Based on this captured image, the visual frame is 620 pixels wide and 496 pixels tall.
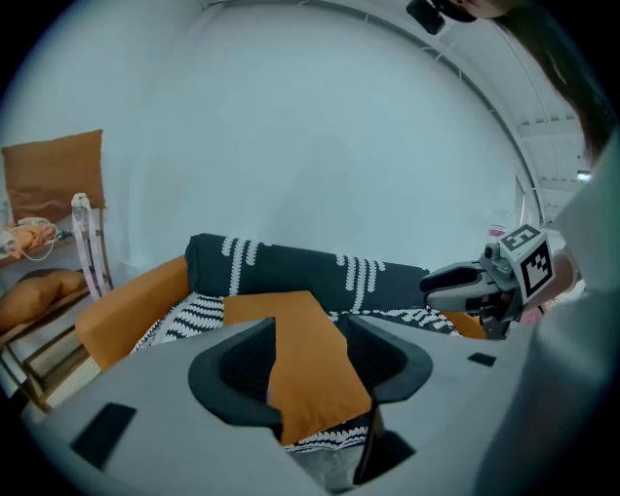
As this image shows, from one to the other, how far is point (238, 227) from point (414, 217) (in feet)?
3.544

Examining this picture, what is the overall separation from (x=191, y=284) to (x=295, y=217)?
0.653 m

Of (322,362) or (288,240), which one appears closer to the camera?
(322,362)

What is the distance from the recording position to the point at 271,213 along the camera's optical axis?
2.461ft

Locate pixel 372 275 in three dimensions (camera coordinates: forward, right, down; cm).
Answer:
(81.9, 36.7, 16.1)

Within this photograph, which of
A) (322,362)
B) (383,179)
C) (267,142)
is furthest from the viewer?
(383,179)

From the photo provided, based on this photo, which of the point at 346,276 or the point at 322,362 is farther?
the point at 346,276

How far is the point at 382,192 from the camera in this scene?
2.564 feet

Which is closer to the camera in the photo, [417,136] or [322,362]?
[322,362]

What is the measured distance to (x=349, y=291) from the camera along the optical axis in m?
0.786

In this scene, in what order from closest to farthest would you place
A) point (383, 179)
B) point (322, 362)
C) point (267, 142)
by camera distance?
1. point (322, 362)
2. point (267, 142)
3. point (383, 179)

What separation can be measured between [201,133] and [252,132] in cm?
31.6

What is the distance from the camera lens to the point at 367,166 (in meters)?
0.738

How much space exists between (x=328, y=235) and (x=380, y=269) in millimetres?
384

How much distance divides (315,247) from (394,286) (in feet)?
1.834

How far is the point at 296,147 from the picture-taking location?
26.72 inches

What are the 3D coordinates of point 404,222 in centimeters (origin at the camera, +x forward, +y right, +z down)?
(83.9, 59.7, -16.0)

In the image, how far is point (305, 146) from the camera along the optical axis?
0.682 meters

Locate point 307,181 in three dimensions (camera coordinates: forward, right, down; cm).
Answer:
(72.8, -1.3, -34.5)

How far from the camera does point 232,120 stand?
1.968ft

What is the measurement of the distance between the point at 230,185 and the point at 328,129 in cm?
60.5

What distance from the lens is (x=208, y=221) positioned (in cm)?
72.2

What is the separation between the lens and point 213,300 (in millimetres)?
631
